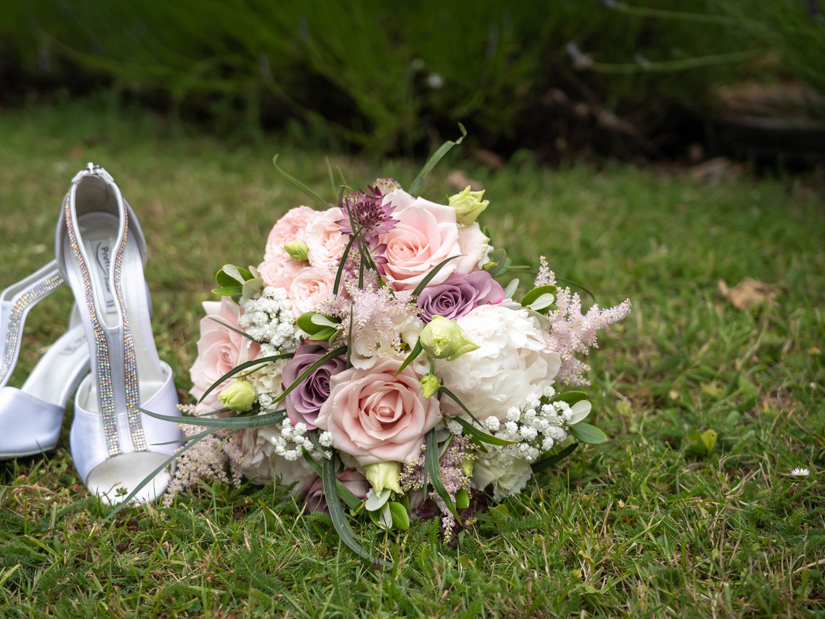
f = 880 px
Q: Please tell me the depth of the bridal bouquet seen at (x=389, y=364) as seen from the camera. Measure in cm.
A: 49.3 cm.
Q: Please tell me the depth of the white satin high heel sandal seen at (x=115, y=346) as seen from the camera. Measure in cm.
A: 56.0 cm.
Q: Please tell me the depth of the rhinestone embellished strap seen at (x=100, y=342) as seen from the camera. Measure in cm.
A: 55.8 cm.
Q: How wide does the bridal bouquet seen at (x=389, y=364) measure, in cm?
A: 25.4 cm.
